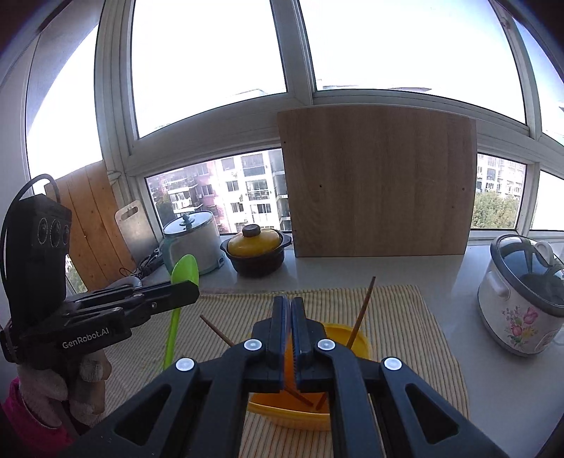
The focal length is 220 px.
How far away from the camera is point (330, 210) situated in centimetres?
55.3

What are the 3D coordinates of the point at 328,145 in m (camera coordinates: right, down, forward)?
(0.108, -0.242, 0.480)

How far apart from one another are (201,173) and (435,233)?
2.522ft

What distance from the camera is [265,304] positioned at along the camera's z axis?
18.64 inches

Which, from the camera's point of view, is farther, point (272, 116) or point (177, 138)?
point (177, 138)

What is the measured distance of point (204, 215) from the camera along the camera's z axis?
0.630m

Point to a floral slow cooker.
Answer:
(518, 296)

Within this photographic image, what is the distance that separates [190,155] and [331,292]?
1.876 feet

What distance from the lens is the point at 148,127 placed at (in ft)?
1.932

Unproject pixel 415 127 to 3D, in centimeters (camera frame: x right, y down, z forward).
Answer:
(32.2, -28.8, 40.2)

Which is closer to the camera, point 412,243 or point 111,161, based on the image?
point 412,243

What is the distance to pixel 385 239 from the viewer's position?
551 millimetres

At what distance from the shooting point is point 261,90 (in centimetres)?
48.9

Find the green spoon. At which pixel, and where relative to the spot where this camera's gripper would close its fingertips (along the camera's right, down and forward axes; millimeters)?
[185, 269], offset (-80, -17, 32)

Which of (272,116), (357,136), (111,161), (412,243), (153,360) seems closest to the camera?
(153,360)

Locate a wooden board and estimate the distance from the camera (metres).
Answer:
(377, 179), 0.488 metres

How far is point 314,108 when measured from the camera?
44.5 centimetres

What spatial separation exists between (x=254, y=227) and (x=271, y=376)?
513 mm

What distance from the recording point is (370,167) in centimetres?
47.8

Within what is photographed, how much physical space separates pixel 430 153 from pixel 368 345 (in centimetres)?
49.0
